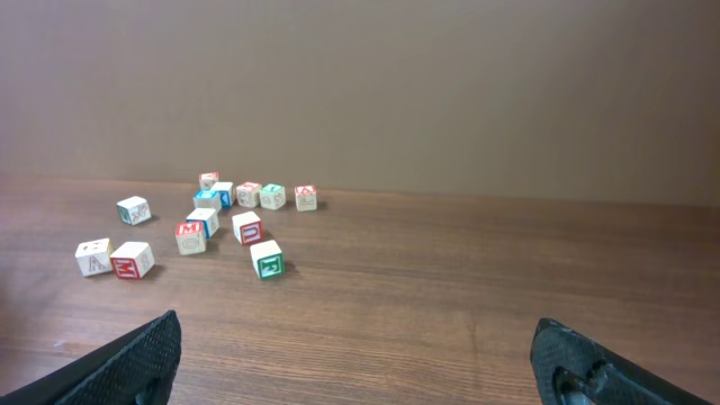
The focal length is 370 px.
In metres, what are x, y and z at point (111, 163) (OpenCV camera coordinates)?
(-0.458, -0.071, 0.678)

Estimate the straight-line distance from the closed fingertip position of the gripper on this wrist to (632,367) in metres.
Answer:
0.06

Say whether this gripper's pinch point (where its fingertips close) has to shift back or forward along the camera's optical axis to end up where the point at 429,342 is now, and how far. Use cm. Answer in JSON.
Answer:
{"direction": "forward", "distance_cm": 23.7}

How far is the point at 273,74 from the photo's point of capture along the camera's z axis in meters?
0.57

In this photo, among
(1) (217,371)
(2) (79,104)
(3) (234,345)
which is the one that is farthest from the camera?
(2) (79,104)

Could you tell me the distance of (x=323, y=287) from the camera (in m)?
0.40

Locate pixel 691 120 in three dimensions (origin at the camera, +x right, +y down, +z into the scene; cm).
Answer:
(49.0, -11.8, 52.9)

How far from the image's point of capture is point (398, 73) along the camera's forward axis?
55.0cm

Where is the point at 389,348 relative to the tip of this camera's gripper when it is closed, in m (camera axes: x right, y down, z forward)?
(0.030, 0.096, 0.231)

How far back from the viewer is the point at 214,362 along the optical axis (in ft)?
1.02

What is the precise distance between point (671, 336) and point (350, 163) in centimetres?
45.9

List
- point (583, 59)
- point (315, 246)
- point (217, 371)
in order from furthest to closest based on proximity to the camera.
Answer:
point (583, 59) → point (315, 246) → point (217, 371)

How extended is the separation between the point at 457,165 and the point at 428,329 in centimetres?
32.8

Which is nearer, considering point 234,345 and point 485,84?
point 234,345

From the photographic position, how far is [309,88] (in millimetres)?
575

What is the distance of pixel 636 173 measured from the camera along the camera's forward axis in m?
0.57

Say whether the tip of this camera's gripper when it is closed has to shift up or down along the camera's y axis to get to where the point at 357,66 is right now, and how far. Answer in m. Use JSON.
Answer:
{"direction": "up", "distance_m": 0.239}

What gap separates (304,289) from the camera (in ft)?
1.31

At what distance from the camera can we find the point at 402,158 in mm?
608

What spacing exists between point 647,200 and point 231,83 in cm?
70.3

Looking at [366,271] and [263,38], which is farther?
[263,38]

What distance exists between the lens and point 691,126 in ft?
1.75

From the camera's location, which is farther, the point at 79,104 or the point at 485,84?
the point at 79,104

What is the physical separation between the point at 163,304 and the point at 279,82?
0.36 meters

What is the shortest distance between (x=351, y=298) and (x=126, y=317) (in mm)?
226

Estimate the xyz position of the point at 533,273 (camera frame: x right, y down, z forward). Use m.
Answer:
(0.207, 0.084, 0.424)

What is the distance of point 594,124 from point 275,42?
0.50m
